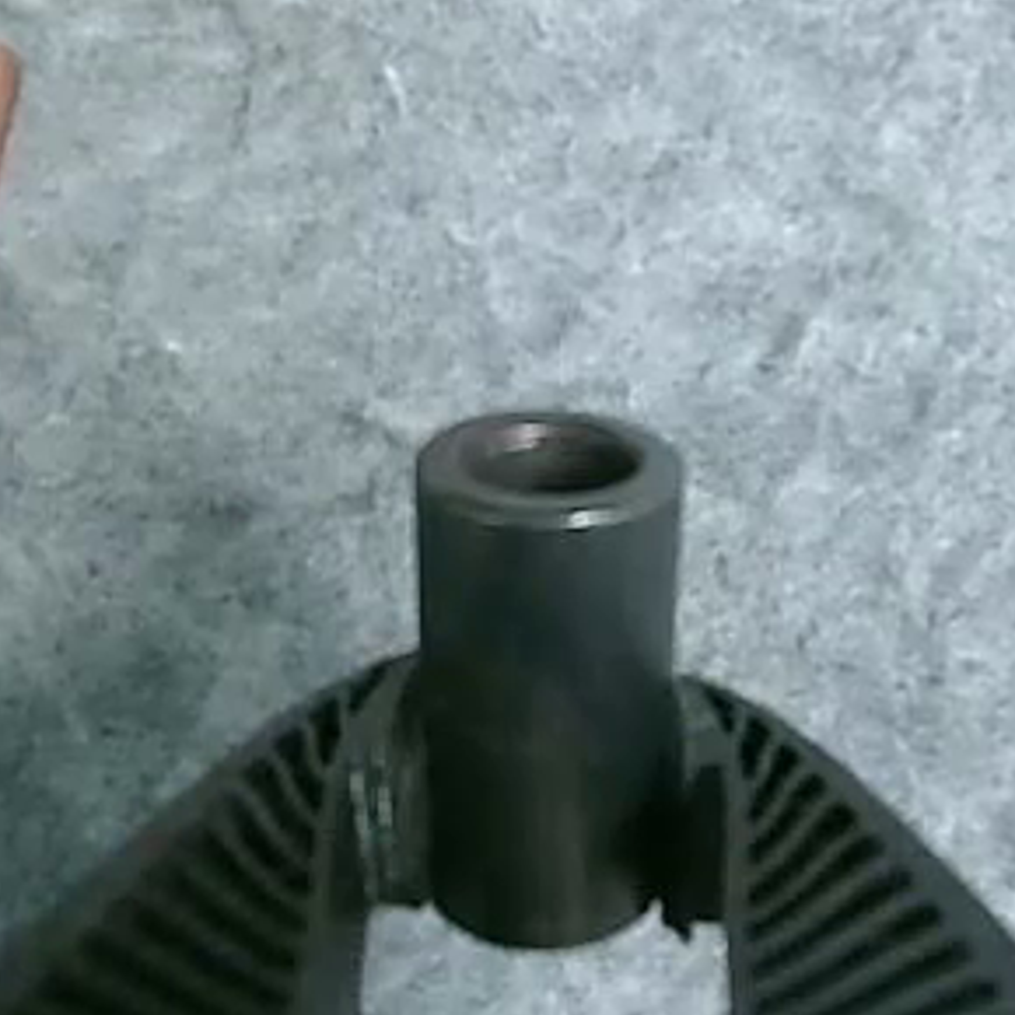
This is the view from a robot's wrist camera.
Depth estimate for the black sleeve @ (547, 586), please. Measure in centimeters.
The black sleeve @ (547, 586) sits 11 cm from the camera.
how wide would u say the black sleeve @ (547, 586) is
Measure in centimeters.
Edge to edge, the black sleeve @ (547, 586) spans 2 cm.
